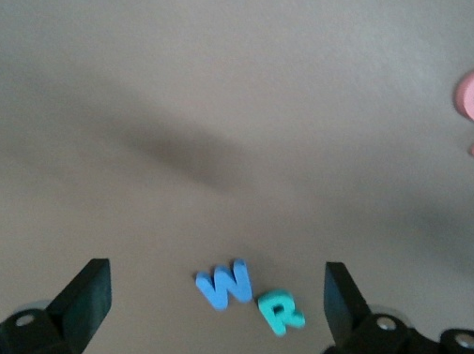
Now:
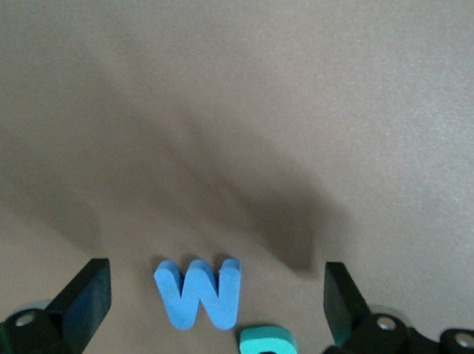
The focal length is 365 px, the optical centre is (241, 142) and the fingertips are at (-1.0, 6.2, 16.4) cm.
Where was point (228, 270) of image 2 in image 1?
[238, 266]
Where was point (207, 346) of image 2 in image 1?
[239, 313]
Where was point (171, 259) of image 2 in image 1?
[203, 271]
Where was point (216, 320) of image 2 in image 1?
[240, 297]
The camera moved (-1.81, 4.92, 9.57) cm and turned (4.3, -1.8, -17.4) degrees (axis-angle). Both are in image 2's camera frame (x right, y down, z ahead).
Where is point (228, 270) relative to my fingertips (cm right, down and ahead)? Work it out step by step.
In image 1: (238, 266)
Lens distortion: small
With the camera's turn undone = (238, 266) rotated by (-4.3, 1.8, 17.4) degrees = (207, 292)
Disparity in y = 292 - 270 = 22 px
Pixels from centre = 292 - 142 = 150 px
Depth = (focal length * move down - pixels from centre * move ahead) / disparity = (365 * 4.92 - 150 * 9.57) / 22 = (1795.8 - 1435.5) / 22 = 360.3 / 22 = 16.4 cm
Right of the camera = (x - centre x) * depth / focal length = (228 - 241) * 16.4 / 365 = -0.6 cm
Down from the camera = (y - centre y) * depth / focal length = (270 - 142) * 16.4 / 365 = 5.8 cm
From the fingertips = (right, down, depth) - fingertips = (-0.6, 5.8, 16.4) - (-1.0, 6.2, 16.4) = (0.4, -0.4, 0.0) cm
Between the fingers? yes
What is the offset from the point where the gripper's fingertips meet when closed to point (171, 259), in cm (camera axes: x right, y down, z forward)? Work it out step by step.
In image 1: (203, 271)
Lens distortion: small
With the camera's turn undone = (203, 271) rotated by (-4.3, 1.8, 17.4) degrees = (172, 285)
Disparity in y = 285 - 259 = 26 px
Pixels from centre = 285 - 142 = 143 px
Depth = (focal length * move down - pixels from centre * move ahead) / disparity = (365 * 4.92 - 143 * 9.57) / 26 = (1795.8 - 1368.51) / 26 = 427.29 / 26 = 16.4 cm
Right of the camera = (x - centre x) * depth / focal length = (171 - 241) * 16.4 / 365 = -3.1 cm
Down from the camera = (y - centre y) * depth / focal length = (259 - 142) * 16.4 / 365 = 5.3 cm
From the fingertips = (right, down, depth) - fingertips = (-3.1, 5.3, 16.4) - (-1.0, 6.2, 16.4) = (-2.1, -0.9, 0.0) cm
Between the fingers? maybe
